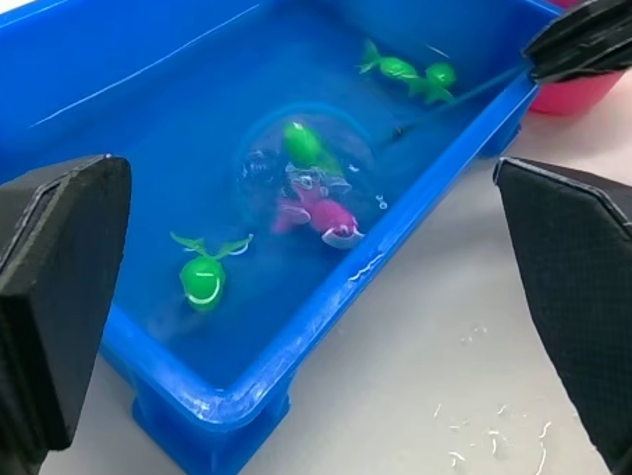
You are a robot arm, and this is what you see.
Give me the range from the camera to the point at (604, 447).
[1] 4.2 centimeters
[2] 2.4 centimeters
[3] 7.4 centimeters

[3]

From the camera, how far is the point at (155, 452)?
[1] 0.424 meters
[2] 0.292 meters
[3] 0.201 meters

[3]

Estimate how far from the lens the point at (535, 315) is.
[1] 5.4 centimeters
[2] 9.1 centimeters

[2]

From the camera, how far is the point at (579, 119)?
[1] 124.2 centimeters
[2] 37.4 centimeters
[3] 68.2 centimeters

[2]

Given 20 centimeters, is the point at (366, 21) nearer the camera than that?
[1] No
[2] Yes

[1]

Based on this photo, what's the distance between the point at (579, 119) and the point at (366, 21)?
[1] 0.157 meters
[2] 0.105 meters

[1]

